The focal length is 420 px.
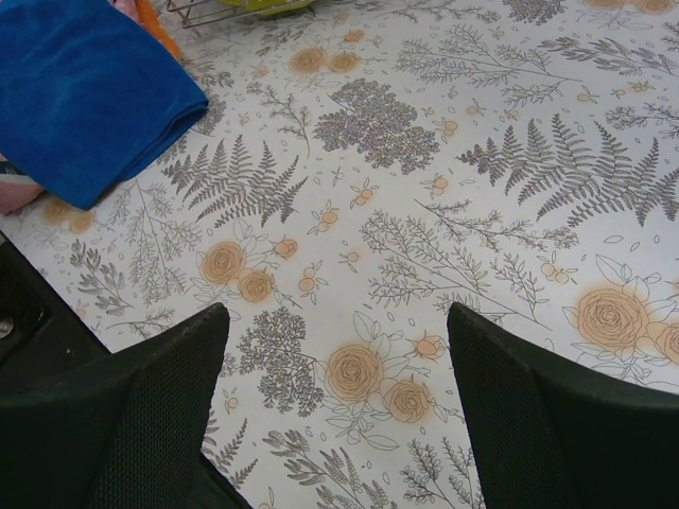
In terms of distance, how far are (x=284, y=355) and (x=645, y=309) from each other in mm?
243

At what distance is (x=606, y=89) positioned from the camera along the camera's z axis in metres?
0.339

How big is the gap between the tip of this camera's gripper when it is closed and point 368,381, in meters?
0.151

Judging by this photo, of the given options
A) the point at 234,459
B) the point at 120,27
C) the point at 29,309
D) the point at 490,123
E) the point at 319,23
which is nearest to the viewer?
the point at 234,459

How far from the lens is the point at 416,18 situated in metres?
0.428

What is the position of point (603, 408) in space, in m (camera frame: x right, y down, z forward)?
(0.039, 0.022, 0.061)

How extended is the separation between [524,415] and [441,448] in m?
0.191

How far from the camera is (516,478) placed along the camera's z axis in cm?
9.2

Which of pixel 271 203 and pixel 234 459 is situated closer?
pixel 234 459

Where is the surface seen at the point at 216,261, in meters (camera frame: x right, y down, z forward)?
(-0.105, 0.002, 0.355)

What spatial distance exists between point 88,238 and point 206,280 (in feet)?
0.484

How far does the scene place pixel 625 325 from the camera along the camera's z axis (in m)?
0.262

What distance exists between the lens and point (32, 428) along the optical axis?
0.185 ft

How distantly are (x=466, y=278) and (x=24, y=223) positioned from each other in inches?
17.50

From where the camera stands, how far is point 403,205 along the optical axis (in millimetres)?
337

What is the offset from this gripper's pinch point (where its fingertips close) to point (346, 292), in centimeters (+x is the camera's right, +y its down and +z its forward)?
(0.6, 0.6, 16.7)

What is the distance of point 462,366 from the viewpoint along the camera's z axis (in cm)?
13.3

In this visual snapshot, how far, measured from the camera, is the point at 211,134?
42.3 cm

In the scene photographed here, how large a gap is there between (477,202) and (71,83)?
39.7 cm

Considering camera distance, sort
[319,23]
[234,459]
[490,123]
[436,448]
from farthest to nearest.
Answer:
[319,23] → [490,123] → [234,459] → [436,448]

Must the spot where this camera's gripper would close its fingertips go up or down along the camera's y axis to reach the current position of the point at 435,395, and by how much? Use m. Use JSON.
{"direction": "down", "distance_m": 0.069}

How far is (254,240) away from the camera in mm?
356

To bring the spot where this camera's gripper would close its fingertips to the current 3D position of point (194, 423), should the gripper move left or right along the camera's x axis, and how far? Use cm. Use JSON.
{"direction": "left", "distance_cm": 4.0}

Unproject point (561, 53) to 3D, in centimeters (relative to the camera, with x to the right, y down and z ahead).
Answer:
(19.6, -18.2, 36.5)

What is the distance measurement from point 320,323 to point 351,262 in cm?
5.3

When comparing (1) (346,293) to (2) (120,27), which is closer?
(1) (346,293)

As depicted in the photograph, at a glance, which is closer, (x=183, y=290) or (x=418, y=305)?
(x=418, y=305)
